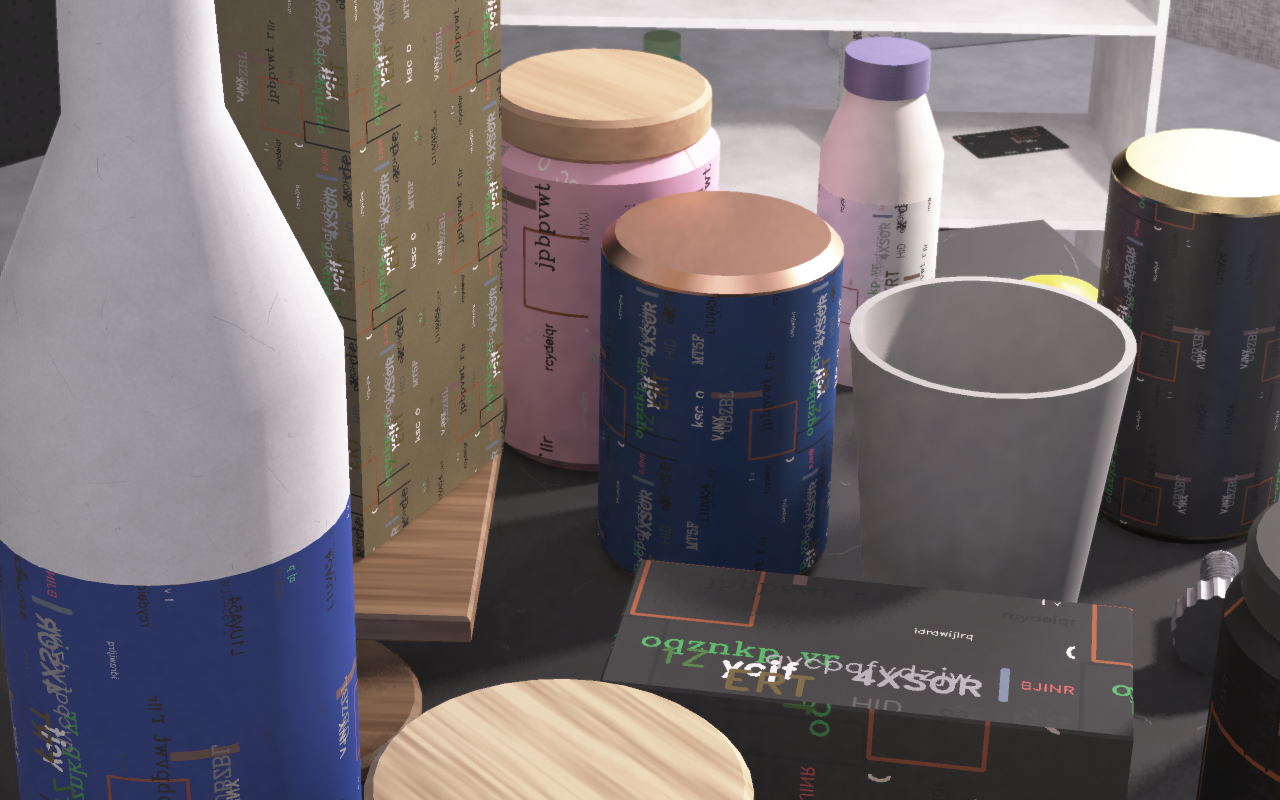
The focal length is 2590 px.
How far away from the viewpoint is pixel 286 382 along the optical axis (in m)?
0.516

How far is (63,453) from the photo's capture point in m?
0.509

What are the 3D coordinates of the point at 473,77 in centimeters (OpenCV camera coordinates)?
(-4.3, -8.3, 66.9)

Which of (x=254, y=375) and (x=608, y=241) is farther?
(x=608, y=241)

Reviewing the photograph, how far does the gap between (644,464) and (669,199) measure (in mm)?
85

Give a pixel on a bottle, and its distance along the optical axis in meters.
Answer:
(881, 176), 0.904 meters

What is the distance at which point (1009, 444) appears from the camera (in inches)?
27.29

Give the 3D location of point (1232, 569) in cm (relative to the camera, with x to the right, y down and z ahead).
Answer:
(18.1, 5.2, 79.2)

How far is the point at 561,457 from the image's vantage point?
874 mm

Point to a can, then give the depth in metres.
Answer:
(718, 382), 0.770 metres

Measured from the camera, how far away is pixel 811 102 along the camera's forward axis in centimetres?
369.3

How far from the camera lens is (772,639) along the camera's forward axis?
0.658 metres

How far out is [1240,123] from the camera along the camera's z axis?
364.7cm

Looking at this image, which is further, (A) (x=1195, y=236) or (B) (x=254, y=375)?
(A) (x=1195, y=236)

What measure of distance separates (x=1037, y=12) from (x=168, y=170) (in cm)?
156.9

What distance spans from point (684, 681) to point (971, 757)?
72mm

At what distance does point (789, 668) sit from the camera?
2.118 ft

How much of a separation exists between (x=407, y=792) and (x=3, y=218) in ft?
9.329

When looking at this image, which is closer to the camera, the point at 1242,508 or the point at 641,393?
the point at 641,393
